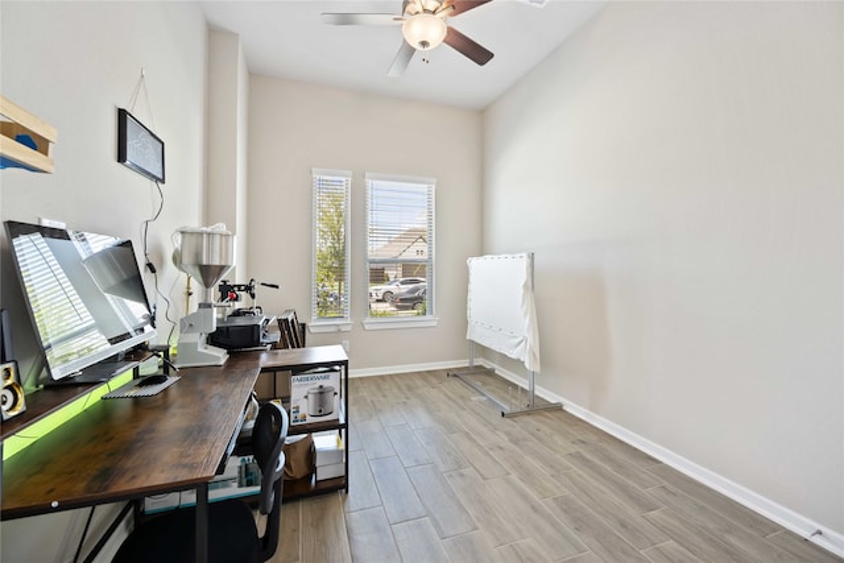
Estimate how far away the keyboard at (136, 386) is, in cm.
135.8
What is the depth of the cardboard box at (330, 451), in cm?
207.0
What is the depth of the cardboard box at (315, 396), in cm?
199.1
